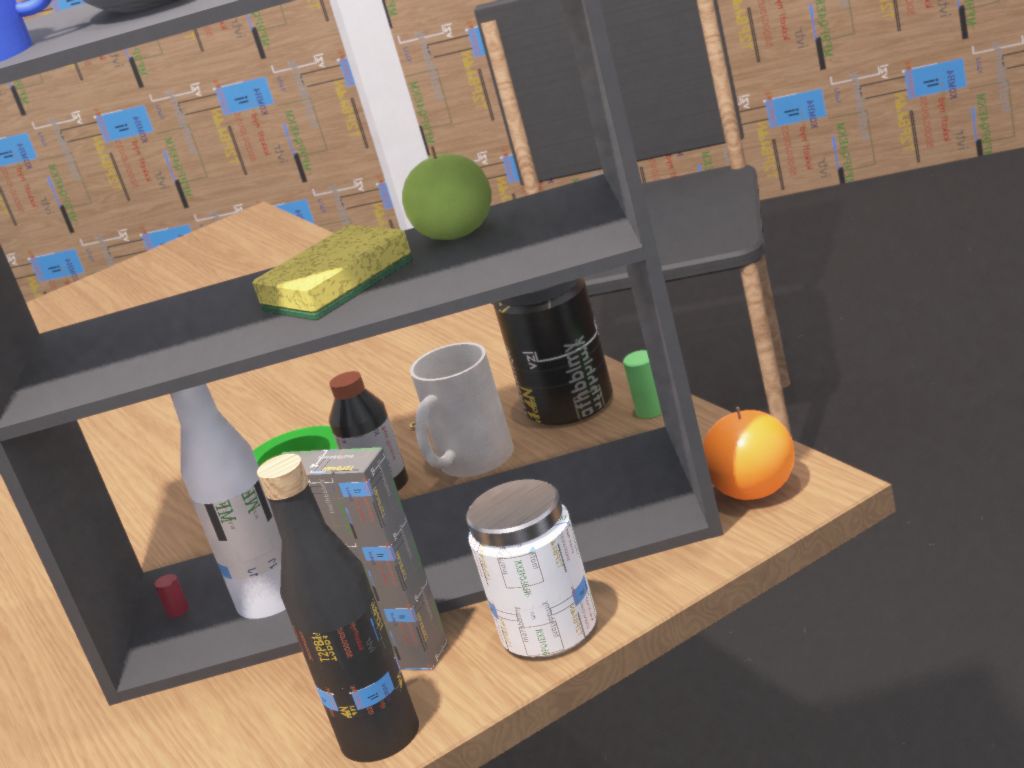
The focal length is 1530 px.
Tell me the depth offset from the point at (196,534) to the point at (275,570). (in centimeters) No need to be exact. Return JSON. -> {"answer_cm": -19}
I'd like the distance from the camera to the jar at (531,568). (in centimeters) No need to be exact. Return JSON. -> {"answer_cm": 110}
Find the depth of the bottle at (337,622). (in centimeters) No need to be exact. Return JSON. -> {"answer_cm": 103}
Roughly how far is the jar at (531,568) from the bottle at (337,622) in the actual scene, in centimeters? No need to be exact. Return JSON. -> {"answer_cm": 15}
